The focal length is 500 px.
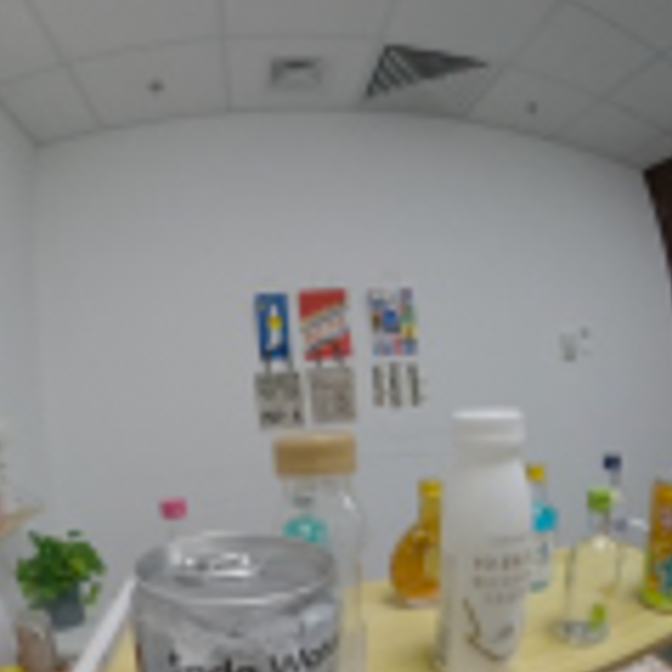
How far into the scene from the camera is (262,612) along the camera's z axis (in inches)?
3.10

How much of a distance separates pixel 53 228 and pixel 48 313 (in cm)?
40.0

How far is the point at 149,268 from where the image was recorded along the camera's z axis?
1984mm

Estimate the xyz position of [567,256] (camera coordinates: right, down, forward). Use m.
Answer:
(1.248, -0.484, 2.410)

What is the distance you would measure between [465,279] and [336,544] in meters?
2.17

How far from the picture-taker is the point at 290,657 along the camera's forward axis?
79 mm

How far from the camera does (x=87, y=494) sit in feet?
5.95

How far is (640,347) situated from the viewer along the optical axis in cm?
246.6

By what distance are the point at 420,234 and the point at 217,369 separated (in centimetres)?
110.4

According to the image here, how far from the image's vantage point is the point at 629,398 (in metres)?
2.40

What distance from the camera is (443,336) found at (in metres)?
2.19

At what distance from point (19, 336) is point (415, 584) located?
1.88 meters

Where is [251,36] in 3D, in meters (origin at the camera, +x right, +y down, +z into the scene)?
(-0.233, -1.175, 1.608)

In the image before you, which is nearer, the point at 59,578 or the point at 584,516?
the point at 59,578

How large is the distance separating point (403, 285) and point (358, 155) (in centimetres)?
65.4

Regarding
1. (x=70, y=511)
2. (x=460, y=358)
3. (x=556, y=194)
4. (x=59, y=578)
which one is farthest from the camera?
(x=556, y=194)

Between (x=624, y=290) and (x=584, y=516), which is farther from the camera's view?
(x=624, y=290)

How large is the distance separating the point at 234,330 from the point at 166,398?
1.305 ft

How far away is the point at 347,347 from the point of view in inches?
82.48

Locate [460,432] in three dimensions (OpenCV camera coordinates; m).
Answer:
(0.063, 0.045, 0.240)

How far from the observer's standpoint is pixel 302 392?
6.678ft

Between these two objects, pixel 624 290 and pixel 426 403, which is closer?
pixel 426 403

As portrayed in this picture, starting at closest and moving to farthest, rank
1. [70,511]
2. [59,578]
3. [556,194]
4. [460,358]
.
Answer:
1. [59,578]
2. [70,511]
3. [460,358]
4. [556,194]
